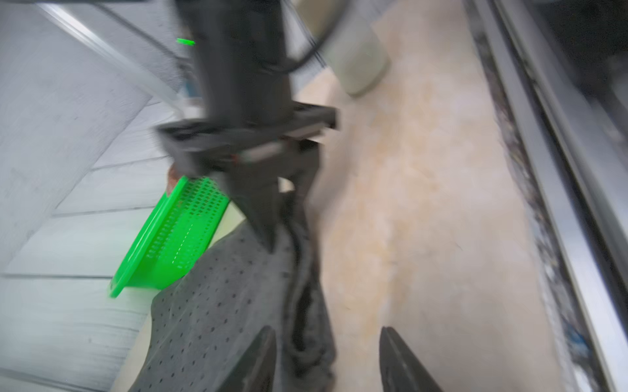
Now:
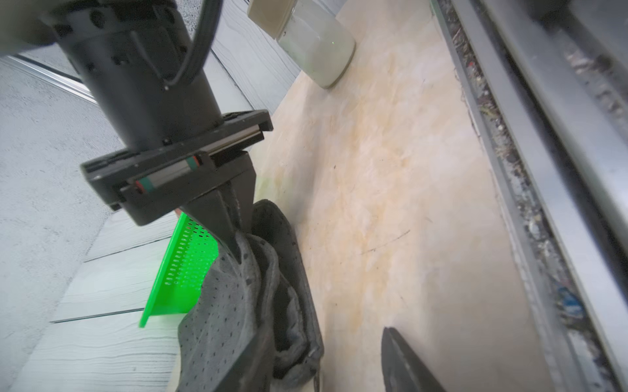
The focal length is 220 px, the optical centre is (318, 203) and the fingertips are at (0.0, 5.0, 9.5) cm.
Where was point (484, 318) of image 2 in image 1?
[509, 344]
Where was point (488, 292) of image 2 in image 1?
[514, 321]
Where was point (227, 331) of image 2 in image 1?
[221, 317]
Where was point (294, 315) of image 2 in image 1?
[314, 319]
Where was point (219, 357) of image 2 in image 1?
[206, 341]
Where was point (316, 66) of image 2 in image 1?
[348, 73]
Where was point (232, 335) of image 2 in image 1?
[227, 322]
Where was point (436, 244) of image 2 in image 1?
[463, 269]
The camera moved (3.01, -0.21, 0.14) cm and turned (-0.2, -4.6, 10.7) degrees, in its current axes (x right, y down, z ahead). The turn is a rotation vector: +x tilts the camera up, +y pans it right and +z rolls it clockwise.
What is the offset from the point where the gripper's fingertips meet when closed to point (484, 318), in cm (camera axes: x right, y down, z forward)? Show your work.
In image 1: (509, 344)
Lens distortion: small
With the camera's turn undone = (509, 344) rotated by (0.2, 4.6, -10.7) degrees = (567, 312)
Shift in x = 567 - 484 = 83 px
Pixels from centre = 567 - 318 = 249 px
Depth = (focal length · move right - pixels from centre · move ahead) / shift = (220 · 3.01 - 249 · 0.14) / 83 = (662.2 - 34.86) / 83 = 627.34 / 83 = 7.6 cm
Right of the camera ≈ 5.7 cm
Down from the camera ≈ 3.7 cm
Offset = (right, down, depth) - fingertips = (5.7, 3.7, 7.6) - (0.0, 5.0, 9.5) = (5.7, -1.3, -1.9) cm
If I closed now, would that point be between the fingertips? no
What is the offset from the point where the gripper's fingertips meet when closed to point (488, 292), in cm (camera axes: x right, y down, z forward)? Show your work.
In image 1: (514, 321)
Lens distortion: small
With the camera's turn undone = (514, 321) rotated by (0.2, 4.6, -10.7) degrees = (569, 287)
Shift in x = 569 - 488 = 81 px
Pixels from centre = 569 - 318 = 251 px
Depth = (focal length · move right - pixels from centre · move ahead) / shift = (220 · 3.01 - 251 · 0.14) / 81 = (662.2 - 35.14) / 81 = 627.06 / 81 = 7.7 cm
Right of the camera ≈ 6.0 cm
Down from the camera ≈ 2.9 cm
Offset = (right, down, depth) - fingertips = (6.0, 2.9, 7.7) - (0.0, 5.0, 9.5) = (6.0, -2.1, -1.8) cm
If I closed now, would that point be between the fingertips? no
